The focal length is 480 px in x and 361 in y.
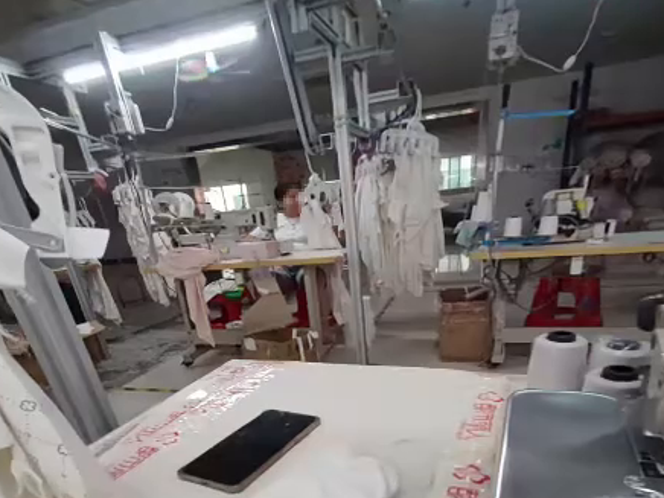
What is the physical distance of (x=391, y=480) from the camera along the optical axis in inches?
13.55

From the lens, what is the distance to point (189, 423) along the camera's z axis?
1.738ft

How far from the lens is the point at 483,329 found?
2432 millimetres

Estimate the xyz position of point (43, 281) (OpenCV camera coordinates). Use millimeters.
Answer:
(-405, 61, 653)

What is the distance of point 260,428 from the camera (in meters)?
0.489

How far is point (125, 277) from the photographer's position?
5.340 meters

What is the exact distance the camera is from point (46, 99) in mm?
3220

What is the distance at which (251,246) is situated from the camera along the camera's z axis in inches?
98.49

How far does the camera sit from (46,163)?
312 mm

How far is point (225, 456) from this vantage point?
431 millimetres
